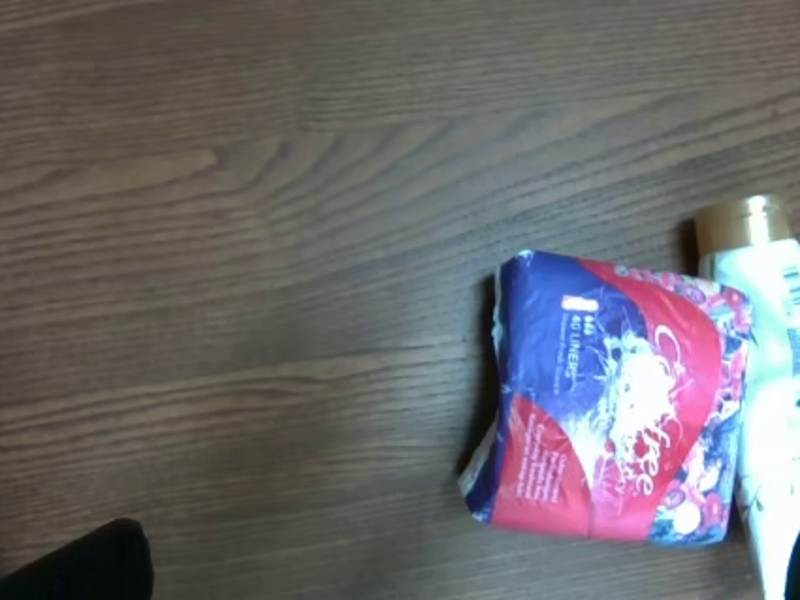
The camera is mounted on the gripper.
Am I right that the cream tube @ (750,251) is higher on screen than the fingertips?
yes
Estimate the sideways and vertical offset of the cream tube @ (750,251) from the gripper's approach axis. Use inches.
right 5.8 in / down 0.9 in
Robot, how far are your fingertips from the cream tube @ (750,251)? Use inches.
10.8 in
